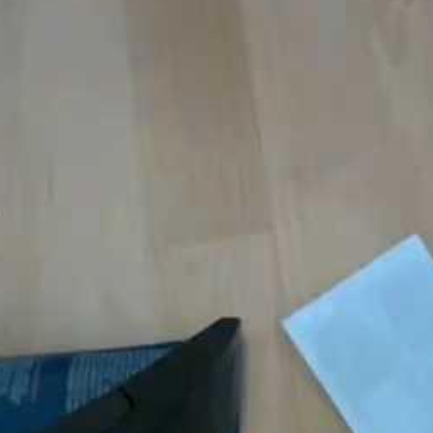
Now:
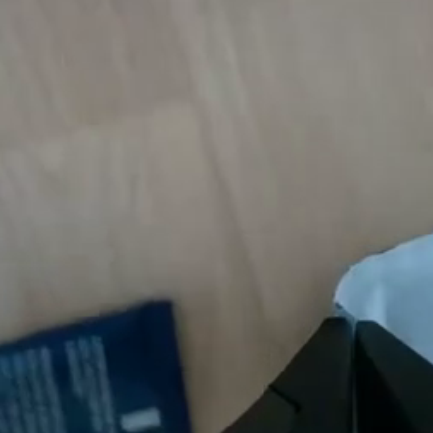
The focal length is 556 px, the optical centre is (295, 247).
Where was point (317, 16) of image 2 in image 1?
[341, 195]
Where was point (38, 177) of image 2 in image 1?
[184, 263]
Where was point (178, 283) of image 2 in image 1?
[246, 329]
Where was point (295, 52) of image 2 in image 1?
[327, 213]
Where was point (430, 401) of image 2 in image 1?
on the gripper
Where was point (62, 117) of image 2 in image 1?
[202, 234]
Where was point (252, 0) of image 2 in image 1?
[308, 185]
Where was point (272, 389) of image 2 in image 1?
on the gripper
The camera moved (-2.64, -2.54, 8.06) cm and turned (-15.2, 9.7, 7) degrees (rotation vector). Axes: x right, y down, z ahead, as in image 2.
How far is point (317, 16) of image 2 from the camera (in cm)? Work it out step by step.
Match in image 1: (341, 195)
Lens distortion: small
Corrected for the turn = (341, 195) rotated by (15.2, -9.7, -7) degrees = (230, 39)
Parallax in x = 230 - 317 = -87 px
Pixels from centre = 230 - 295 = -65 px
Depth = (focal length * move right - pixels from centre * move ahead) / parallax = (556 * (-2.64) - (-65) * 8.06) / (-87) = (-1467.84 - (-523.9)) / (-87) = -943.94 / (-87) = 10.8 cm
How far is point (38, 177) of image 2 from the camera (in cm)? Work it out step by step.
Match in image 1: (184, 263)
Lens distortion: small
Corrected for the turn = (184, 263) rotated by (15.2, -9.7, -7) degrees = (71, 131)
Parallax in y = 131 - 177 = -46 px
Pixels from centre = 131 - 247 = -116 px
Depth = (focal length * move down - pixels from centre * move ahead) / parallax = (556 * (-2.54) - (-116) * 8.06) / (-46) = (-1412.24 - (-934.96)) / (-46) = -477.28 / (-46) = 10.4 cm
